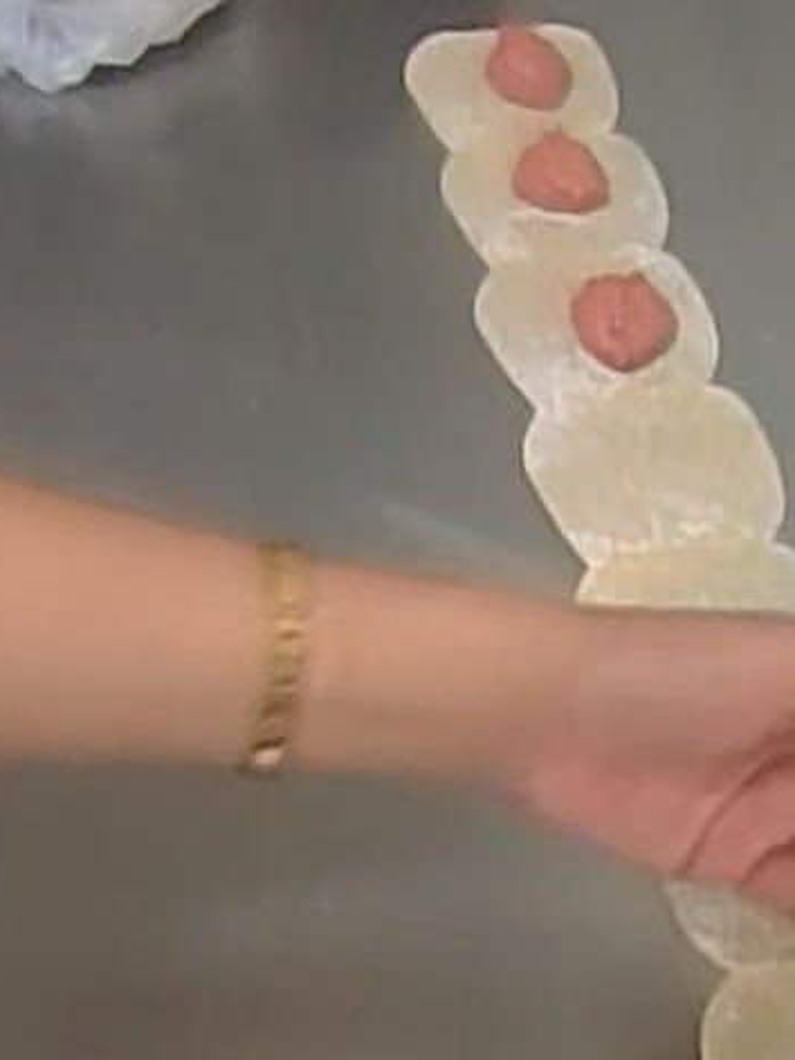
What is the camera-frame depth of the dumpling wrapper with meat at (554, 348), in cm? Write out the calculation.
Edge pixels: (481, 339), (706, 300)
Actual size across the line of sight ≈ 8.6 cm
Apparent size = √((706 − 481)² + (339 − 300)²) = 228 px
Focal length ≈ 1780 px
Distance = focal length × actual size ÷ apparent size = 1780 × 8.6 ÷ 228 = 67.1 cm
